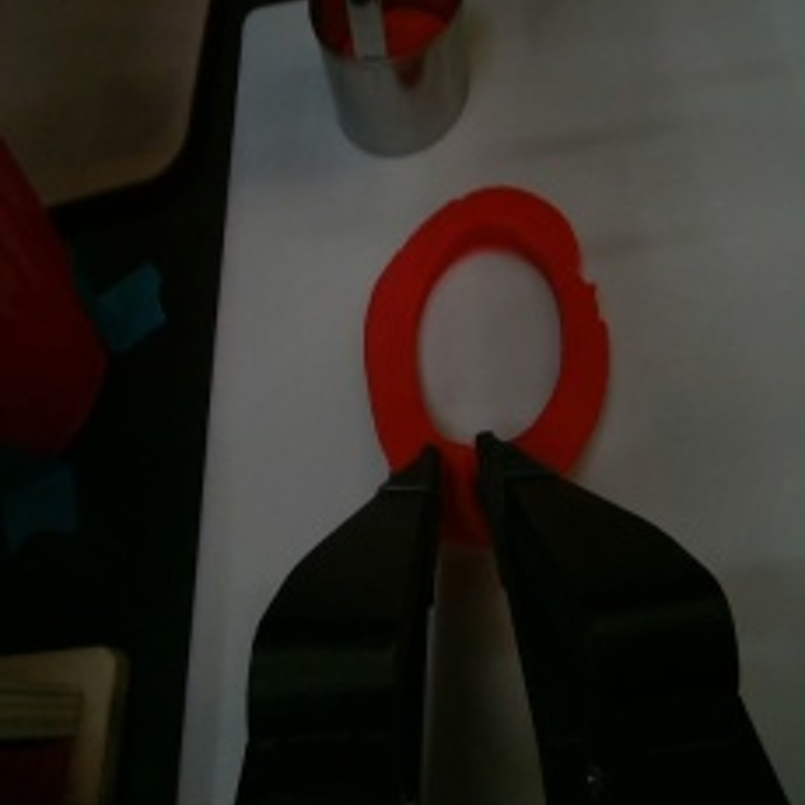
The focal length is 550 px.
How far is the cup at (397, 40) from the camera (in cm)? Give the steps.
True size ~ 4.8 cm
Edge pixels: (319, 46), (459, 36)
Size in the image = sqrt((459 - 319)**2 + (46 - 36)**2) = 140 px
Distance from the camera = focal length * true size / size in the image = 550 * 4.8 / 140 = 18.9 cm
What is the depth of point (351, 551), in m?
0.091
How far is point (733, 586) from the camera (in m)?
0.149
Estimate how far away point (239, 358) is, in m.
0.188
